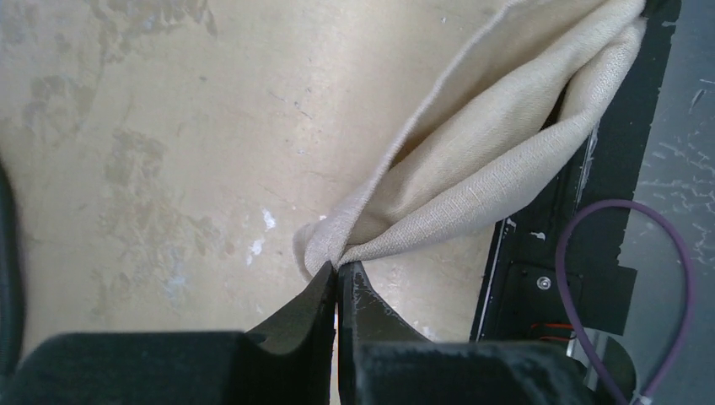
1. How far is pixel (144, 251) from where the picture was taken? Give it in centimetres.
45.7 centimetres.
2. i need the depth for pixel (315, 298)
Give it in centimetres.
10.4 centimetres.
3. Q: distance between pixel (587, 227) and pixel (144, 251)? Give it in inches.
20.1 inches.
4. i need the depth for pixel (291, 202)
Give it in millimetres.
420 millimetres.
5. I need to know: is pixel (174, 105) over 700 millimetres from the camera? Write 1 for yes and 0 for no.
0
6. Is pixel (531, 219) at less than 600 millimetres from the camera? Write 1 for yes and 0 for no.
1
